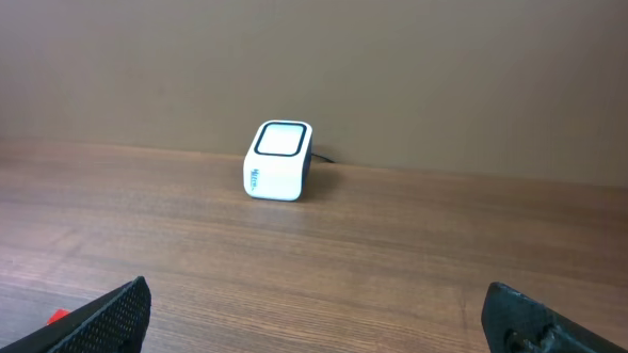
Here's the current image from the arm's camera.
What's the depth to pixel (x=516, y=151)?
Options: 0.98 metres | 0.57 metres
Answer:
0.57 metres
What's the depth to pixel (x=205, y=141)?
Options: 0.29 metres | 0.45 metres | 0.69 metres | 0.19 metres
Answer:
0.69 metres
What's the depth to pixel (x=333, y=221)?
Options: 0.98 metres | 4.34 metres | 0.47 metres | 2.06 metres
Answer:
0.47 metres
